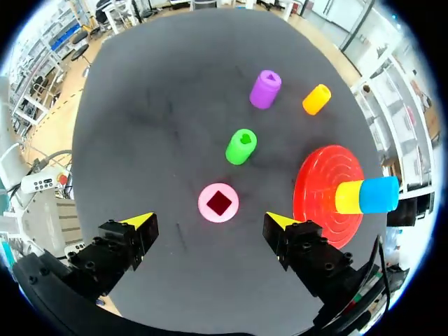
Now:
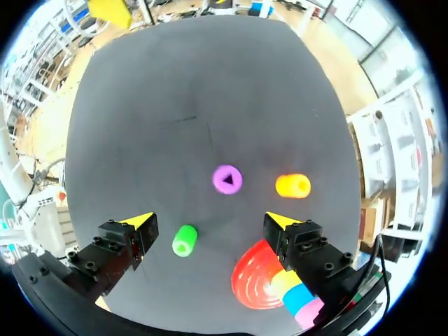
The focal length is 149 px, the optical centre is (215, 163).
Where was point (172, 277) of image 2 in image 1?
[218, 228]
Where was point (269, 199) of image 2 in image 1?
[301, 112]
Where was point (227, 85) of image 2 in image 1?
[240, 42]
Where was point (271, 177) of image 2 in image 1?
[296, 96]
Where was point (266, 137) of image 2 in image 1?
[281, 71]
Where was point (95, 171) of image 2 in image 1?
[113, 116]
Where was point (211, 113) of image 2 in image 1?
[234, 56]
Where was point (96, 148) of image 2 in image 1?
[117, 96]
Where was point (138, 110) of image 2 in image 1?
[164, 60]
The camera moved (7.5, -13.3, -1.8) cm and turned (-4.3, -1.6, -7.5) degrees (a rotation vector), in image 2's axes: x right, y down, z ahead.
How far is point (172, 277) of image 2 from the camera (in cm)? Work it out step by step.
Match in image 1: (218, 228)
Lens distortion: too large to triangulate
Depth: about 19.4 cm
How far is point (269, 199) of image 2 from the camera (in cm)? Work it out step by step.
Match in image 1: (301, 112)
Lens distortion: too large to triangulate
Depth: about 21.0 cm
